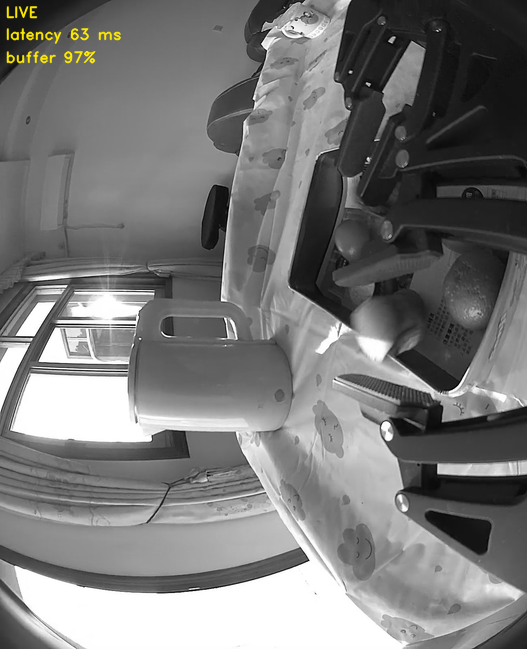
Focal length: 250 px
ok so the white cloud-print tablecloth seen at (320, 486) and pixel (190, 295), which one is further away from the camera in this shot Pixel (190, 295).
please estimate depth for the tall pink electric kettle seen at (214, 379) ~30.4 centimetres.
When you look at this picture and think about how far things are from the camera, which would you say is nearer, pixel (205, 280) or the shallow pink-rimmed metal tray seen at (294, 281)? The shallow pink-rimmed metal tray seen at (294, 281).
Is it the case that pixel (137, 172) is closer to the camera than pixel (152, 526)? No.
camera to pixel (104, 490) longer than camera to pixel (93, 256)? No.
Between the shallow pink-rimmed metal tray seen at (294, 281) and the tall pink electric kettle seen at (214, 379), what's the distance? ~15.6 centimetres.
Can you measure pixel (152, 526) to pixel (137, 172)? ~267.8 centimetres.
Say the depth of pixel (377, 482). ~18.6 centimetres.
